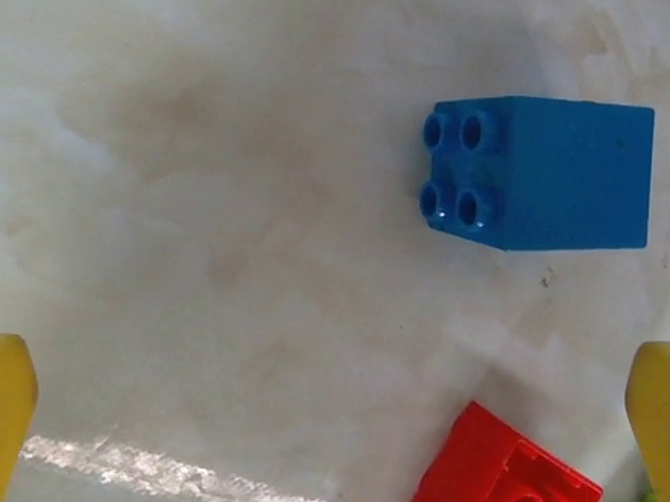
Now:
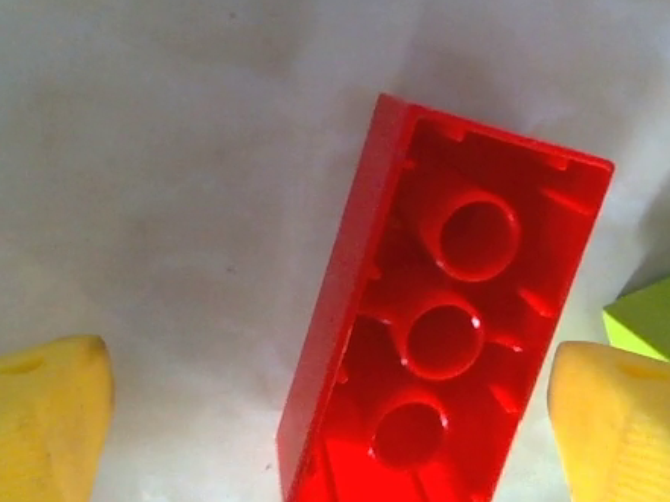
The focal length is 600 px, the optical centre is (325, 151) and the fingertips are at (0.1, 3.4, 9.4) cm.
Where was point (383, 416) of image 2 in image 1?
out of view
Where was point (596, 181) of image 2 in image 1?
[591, 498]
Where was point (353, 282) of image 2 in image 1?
out of view
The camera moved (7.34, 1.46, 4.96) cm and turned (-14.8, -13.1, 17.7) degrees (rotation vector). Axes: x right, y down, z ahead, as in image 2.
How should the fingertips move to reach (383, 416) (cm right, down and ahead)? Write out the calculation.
Match in image 1: out of view, so can't triangulate
Estimated depth ~ 9.2 cm
Right of the camera = (x - centre x) * depth / focal length = (383 - 325) * 9.2 / 600 = 0.9 cm
Down from the camera = (y - centre y) * depth / focal length = (416 - 151) * 9.2 / 600 = 4.1 cm
Offset = (right, down, depth) - fingertips = (0.9, 4.1, 9.2) - (0.1, 3.4, 9.4) = (0.8, 0.7, -0.2) cm
Would the fingertips close on that exact spot? yes
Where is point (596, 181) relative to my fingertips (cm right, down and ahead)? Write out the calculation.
Match in image 1: (591, 498)
Lens distortion: small
Without the rotation = (591, 498) rotated by (14.8, 13.1, -17.7) degrees = (818, 233)
Shift in x = 818 - 596 = 222 px
Pixels from centre = 818 - 325 = 493 px
Depth = (focal length * move right - pixels from centre * move ahead) / shift = (600 * 7.34 - 493 * 4.96) / 222 = (4404 - 2445.28) / 222 = 1958.72 / 222 = 8.8 cm
Right of the camera = (x - centre x) * depth / focal length = (596 - 325) * 8.8 / 600 = 4.0 cm
Down from the camera = (y - centre y) * depth / focal length = (181 - 151) * 8.8 / 600 = 0.4 cm
Offset = (right, down, depth) - fingertips = (4.0, 0.4, 8.8) - (0.1, 3.4, 9.4) = (3.9, -3.0, -0.6) cm
Would the fingertips close on that exact spot? no
